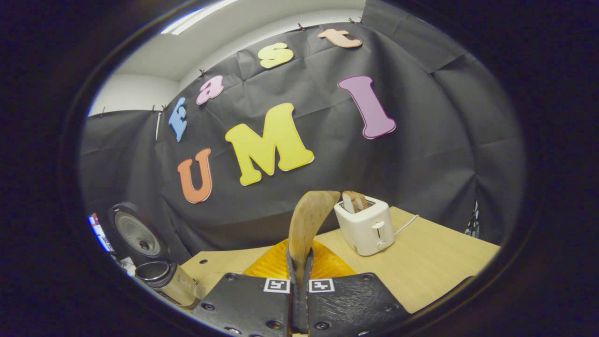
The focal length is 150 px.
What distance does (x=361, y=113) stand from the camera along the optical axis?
48.2 cm

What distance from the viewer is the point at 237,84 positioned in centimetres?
62.1

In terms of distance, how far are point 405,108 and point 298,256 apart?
694mm

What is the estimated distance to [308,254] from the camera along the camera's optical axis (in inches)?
4.04

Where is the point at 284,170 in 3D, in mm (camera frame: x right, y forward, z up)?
(-49, 597, 54)

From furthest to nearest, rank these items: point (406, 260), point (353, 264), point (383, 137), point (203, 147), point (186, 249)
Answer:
point (186, 249), point (203, 147), point (383, 137), point (353, 264), point (406, 260)

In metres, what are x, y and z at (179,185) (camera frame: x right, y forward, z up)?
(-0.732, 0.749, -0.024)

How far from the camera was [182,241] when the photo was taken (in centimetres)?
79.5

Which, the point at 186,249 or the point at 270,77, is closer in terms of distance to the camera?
the point at 270,77

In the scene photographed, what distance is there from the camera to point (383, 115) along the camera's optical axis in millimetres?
466

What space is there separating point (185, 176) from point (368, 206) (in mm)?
946

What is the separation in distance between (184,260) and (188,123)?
1097 millimetres

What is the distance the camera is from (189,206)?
73.6cm

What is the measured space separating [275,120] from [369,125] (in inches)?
14.64

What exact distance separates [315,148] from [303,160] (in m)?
0.068

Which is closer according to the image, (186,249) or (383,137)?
(383,137)

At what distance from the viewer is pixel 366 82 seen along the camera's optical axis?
0.451 metres

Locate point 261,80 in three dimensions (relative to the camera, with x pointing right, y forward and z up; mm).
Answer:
(-177, 586, 566)

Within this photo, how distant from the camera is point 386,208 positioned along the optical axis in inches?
14.34

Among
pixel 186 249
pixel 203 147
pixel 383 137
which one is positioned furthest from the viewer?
pixel 186 249

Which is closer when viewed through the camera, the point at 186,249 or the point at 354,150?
the point at 354,150

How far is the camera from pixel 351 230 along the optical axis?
405 millimetres

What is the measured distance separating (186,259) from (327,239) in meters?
1.058
